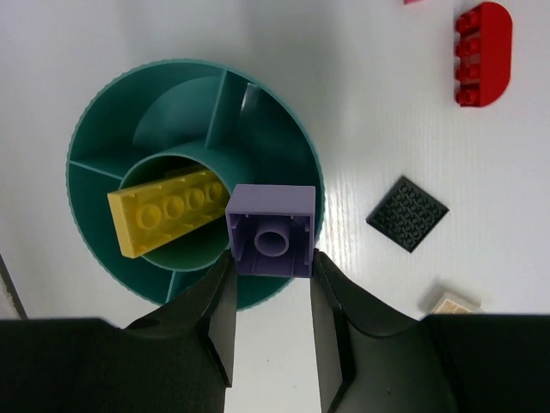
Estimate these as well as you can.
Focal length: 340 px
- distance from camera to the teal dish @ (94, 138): 19.9 cm.
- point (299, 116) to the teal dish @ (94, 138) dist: 14.3 cm.
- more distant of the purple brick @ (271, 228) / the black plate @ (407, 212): The black plate.
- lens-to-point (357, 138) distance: 26.4 cm.
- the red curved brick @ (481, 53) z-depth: 21.4 cm.
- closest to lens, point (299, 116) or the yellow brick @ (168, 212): The yellow brick @ (168, 212).
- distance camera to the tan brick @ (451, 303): 27.9 cm.
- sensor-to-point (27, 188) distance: 29.7 cm.
